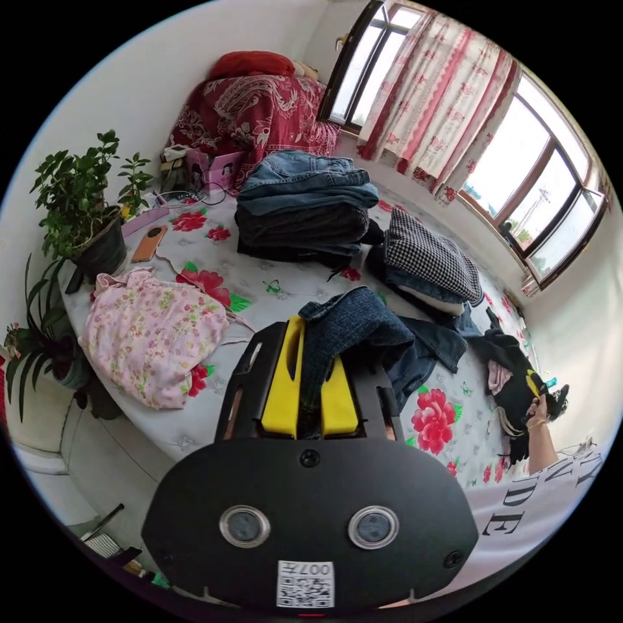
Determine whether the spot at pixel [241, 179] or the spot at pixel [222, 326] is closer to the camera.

the spot at pixel [222, 326]

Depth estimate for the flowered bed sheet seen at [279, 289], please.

21.3 in, roughly.

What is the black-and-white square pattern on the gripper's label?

a QR code

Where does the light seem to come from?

daylight through the windows

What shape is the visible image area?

round, like a circle

